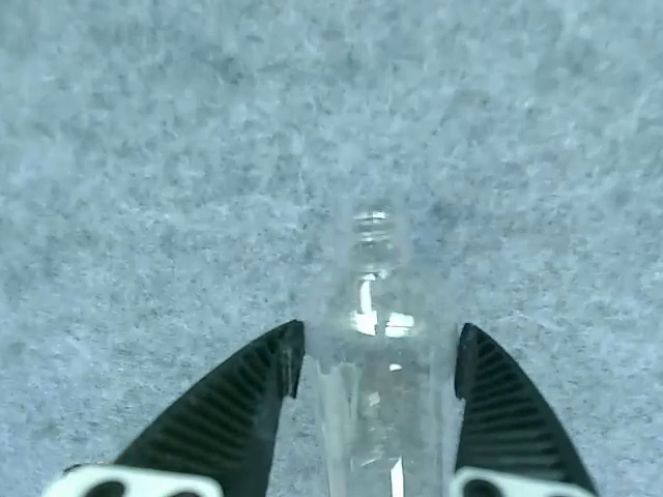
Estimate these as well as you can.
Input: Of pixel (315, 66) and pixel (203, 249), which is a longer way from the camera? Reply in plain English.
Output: Pixel (203, 249), it's more distant.
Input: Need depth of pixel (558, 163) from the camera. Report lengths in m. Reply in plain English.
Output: Depth: 0.116 meters.
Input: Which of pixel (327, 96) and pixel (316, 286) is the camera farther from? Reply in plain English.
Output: Pixel (316, 286), I'd say.
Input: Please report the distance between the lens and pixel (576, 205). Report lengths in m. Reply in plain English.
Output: Maybe 0.120 meters.
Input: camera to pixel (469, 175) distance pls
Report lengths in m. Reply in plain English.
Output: Maybe 0.120 meters.
